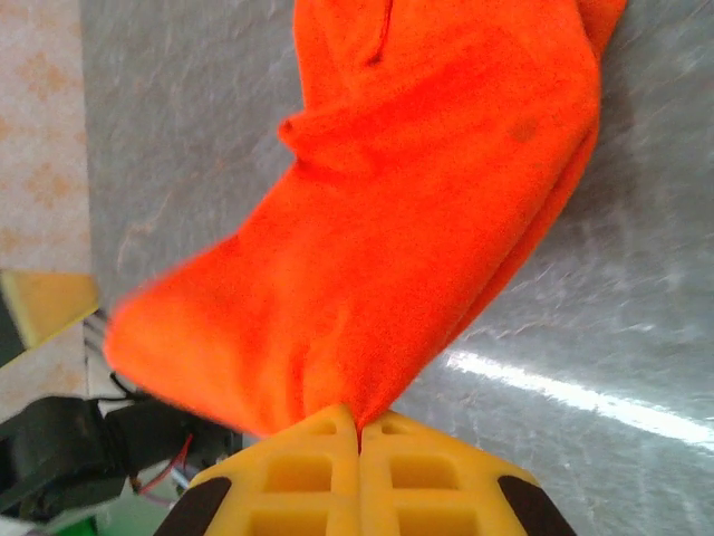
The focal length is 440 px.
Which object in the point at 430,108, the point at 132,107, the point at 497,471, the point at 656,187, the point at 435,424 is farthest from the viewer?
the point at 132,107

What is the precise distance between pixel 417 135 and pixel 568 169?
6.8cm

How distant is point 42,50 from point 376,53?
0.575 m

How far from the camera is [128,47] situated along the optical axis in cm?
45.6

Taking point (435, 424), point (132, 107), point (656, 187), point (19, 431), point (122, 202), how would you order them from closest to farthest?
point (656, 187) → point (435, 424) → point (19, 431) → point (132, 107) → point (122, 202)

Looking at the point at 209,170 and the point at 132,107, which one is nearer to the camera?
the point at 209,170

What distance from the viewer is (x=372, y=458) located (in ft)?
0.224

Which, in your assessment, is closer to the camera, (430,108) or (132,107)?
(430,108)

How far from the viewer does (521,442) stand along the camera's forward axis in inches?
8.07

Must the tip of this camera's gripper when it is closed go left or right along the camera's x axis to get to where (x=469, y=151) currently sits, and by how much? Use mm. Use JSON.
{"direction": "right", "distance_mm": 44}

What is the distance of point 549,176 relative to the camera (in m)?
0.153

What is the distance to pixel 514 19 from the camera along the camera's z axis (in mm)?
176

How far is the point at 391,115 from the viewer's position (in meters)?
0.209

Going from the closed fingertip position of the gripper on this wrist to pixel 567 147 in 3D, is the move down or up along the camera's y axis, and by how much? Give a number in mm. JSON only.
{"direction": "up", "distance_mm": 77}

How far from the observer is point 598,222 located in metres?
0.175

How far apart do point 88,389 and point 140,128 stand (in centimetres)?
42.4

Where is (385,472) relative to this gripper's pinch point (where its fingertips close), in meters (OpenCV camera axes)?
(0.003, -0.004, -0.029)

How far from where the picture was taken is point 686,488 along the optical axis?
0.163 metres

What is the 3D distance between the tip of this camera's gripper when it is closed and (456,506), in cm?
3.8

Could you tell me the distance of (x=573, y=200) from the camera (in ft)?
0.592

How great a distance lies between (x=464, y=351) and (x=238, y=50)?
0.273m

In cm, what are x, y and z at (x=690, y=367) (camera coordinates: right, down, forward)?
(12.1, 3.8, 15.9)

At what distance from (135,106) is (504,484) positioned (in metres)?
0.514

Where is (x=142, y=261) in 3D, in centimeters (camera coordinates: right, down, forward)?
(-24.3, -0.3, 48.0)

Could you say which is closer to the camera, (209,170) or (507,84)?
(507,84)

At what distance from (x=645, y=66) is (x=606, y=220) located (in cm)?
5.8

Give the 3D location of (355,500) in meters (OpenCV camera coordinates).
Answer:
(-0.001, 0.031, 0.058)
